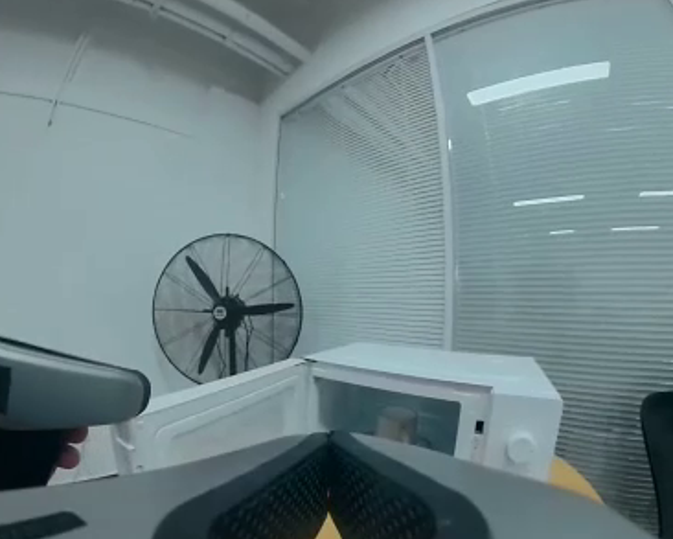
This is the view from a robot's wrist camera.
shallower of the spot at [436, 278] and the cup @ [396, 425]	The cup @ [396, 425]
farthest of the spot at [186, 127] and the spot at [392, 181]	The spot at [186, 127]
measured depth of the spot at [271, 346]	1389 millimetres
proximity winner the spot at [401, 199] vs the spot at [274, 411]	The spot at [274, 411]
depth reading for the spot at [543, 137]	807 millimetres
the cup @ [396, 425] / the spot at [401, 199] distance	930 millimetres
